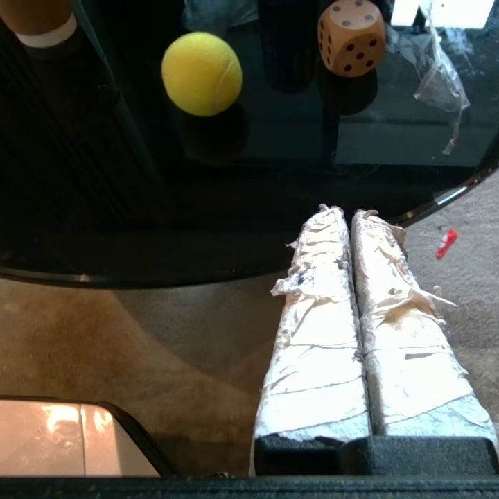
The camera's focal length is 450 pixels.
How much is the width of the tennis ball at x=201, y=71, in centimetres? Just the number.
6.4
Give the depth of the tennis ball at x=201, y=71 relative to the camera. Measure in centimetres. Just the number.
35.5
